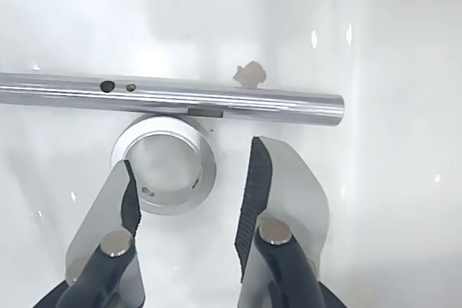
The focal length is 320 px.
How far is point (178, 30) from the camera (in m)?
0.144
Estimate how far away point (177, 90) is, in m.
0.149
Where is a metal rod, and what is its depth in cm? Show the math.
Position in the image: (167, 100)
Edge pixels: (167, 115), (169, 80)
Apparent size = √((169 − 167)² + (115 − 80)²) = 35 px
Actual size ≈ 1.7 cm
Depth = focal length × actual size ÷ apparent size = 320 × 1.7 ÷ 35 = 15.5 cm
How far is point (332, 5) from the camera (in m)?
0.138
